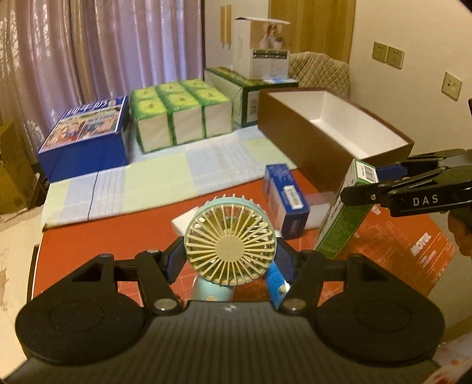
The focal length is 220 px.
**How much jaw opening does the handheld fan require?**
around 2 in

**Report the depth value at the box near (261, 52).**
around 21 in

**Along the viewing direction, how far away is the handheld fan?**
around 5 in

